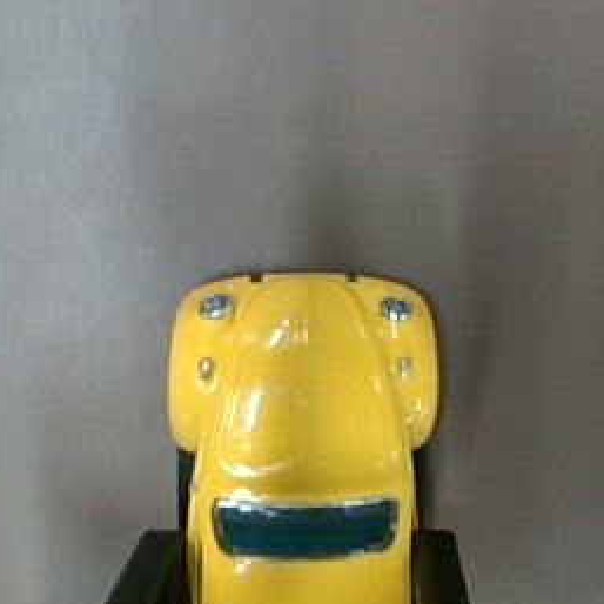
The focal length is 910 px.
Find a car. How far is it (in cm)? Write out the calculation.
Position in the image: (302, 372)
Edge pixels: (186, 531), (412, 531)
Apparent size = 412 - 186 = 226 px
Real size: about 3.6 cm
Depth = focal length * real size / apparent size = 910 * 3.6 / 226 = 14.5 cm
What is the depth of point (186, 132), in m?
0.166
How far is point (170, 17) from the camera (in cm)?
16.4
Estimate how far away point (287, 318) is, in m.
0.150
